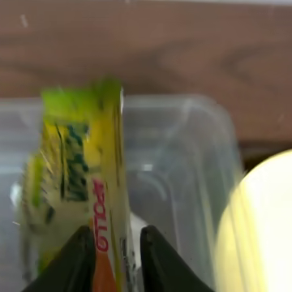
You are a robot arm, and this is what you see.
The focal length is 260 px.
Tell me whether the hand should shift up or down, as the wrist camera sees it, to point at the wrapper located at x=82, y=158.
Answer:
Go up.
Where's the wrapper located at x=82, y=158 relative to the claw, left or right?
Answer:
It's left for the wrapper located at x=82, y=158.
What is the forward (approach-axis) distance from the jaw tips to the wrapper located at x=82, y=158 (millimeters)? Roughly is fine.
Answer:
25 mm forward.
